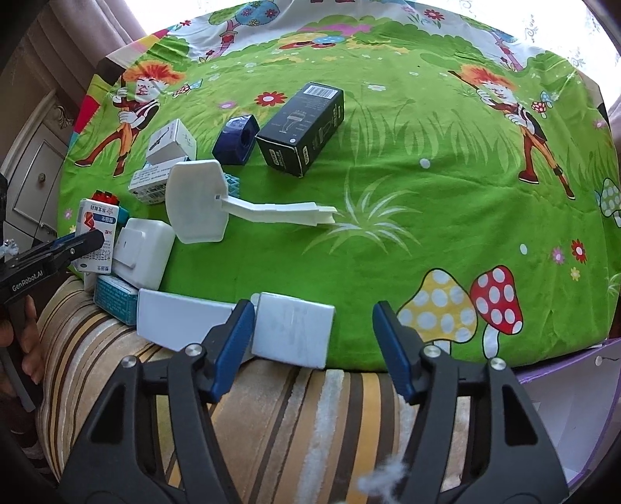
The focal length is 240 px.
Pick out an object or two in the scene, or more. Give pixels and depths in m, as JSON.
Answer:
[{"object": "long white box", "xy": [183, 320], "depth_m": 0.124}, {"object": "striped cushion", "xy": [311, 407], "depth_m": 0.104}, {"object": "cartoon cloth", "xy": [427, 194], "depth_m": 0.178}, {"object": "teal box", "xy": [115, 297], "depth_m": 0.151}, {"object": "rounded white box", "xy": [144, 248], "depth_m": 0.165}, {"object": "small white box", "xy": [293, 330], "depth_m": 0.113}]

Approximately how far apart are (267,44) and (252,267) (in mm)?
417

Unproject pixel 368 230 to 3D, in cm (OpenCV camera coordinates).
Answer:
(4.0, -0.8, 17.4)

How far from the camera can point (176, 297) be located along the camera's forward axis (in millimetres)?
130

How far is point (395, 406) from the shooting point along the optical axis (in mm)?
103

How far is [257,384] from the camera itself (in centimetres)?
11.7

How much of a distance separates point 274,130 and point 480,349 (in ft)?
0.751

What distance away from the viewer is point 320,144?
193mm

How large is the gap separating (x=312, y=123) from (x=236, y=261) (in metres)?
0.121

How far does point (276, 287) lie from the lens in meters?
0.168

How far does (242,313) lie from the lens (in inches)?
3.96

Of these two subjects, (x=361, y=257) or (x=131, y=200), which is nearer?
(x=361, y=257)

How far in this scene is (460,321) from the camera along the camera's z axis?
0.142 m

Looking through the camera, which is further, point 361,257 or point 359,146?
point 359,146

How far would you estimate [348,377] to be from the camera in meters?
0.132

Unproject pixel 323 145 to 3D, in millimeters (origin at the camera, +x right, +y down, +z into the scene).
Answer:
(8, -86, 202)

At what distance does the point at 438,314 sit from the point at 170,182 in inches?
8.37

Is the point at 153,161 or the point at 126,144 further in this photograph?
the point at 126,144
